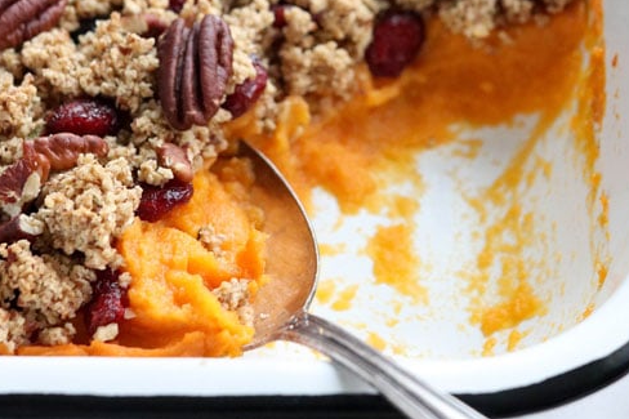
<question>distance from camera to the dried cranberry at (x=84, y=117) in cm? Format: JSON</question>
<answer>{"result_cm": 48.6}</answer>
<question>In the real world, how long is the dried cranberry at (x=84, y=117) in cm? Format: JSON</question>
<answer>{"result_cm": 1.7}</answer>
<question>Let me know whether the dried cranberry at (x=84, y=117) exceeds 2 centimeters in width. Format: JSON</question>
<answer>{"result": false}</answer>
